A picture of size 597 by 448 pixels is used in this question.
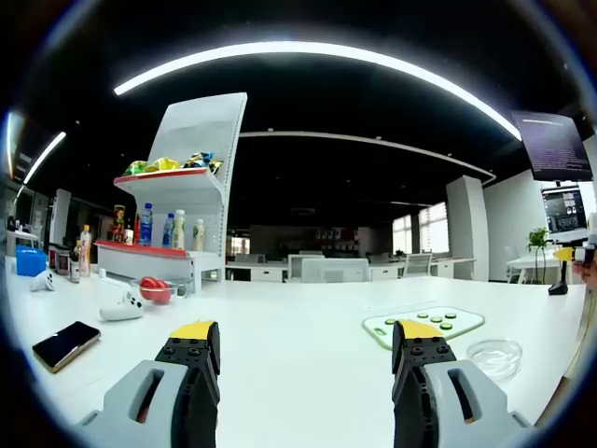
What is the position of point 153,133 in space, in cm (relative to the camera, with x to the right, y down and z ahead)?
(-264.9, -165.1, 239.3)

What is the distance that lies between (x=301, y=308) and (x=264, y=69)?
2420mm

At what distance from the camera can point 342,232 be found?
477.1cm

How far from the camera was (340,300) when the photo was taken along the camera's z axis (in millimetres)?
695

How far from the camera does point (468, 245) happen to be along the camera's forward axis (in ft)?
10.521

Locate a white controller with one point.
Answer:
(121,305)

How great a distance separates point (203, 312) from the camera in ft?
1.477

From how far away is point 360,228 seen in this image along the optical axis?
16.023 feet

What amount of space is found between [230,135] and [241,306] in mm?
1038

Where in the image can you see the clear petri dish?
(494, 355)

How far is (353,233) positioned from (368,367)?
4.708 m

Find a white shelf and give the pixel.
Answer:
(182, 201)

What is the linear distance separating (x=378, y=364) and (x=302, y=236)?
173.72 inches

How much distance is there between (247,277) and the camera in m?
2.710

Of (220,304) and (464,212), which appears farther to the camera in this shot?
(464,212)

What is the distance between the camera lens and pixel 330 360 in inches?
10.06

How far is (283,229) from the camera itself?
4.632 meters

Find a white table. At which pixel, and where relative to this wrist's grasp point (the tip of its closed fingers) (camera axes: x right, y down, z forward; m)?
[298,327], offset (-0.011, 0.179, 0.289)

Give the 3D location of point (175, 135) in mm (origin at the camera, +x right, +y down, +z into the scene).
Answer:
(-929, -659, 1086)

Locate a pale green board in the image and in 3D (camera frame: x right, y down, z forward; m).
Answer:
(461,320), at (0.362, 0.215, 0.309)

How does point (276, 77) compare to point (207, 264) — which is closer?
point (207, 264)

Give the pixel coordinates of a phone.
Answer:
(65, 344)

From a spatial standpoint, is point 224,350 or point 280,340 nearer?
point 224,350
